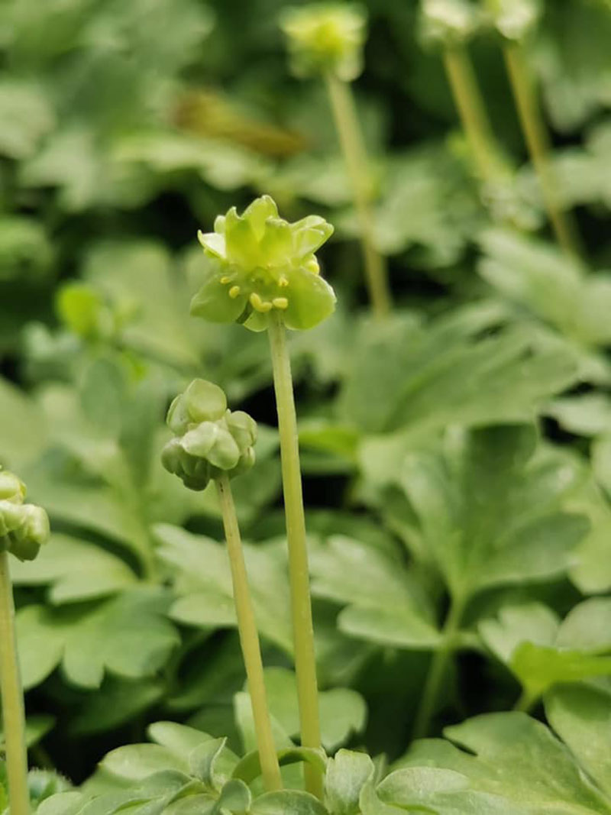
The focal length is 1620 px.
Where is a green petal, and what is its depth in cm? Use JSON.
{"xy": [308, 301], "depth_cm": 8.7}
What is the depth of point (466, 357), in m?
0.129
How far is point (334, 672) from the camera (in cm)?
10.9
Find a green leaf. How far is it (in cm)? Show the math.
Position in the image: (450, 373)
Edges: (342, 388), (573, 360)
Span in pixels = sqrt((573 - 342)^2 + (388 - 360)^2) = 233 px
Actual span ≈ 1.9 cm
Depth = focal length * actual span / span in pixels = 1620 * 1.9 / 233 = 13.2 cm
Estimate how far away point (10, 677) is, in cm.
8.4
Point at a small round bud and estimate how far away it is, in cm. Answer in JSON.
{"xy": [207, 437], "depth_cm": 8.4}
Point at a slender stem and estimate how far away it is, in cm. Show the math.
Position in the image: (297, 548)
Edges: (275, 309), (317, 795)
Span in pixels = sqrt((317 - 275)^2 + (795 - 309)^2) = 488 px
Actual span ≈ 2.6 cm
Depth = focal length * actual span / span in pixels = 1620 * 2.6 / 488 = 8.6 cm
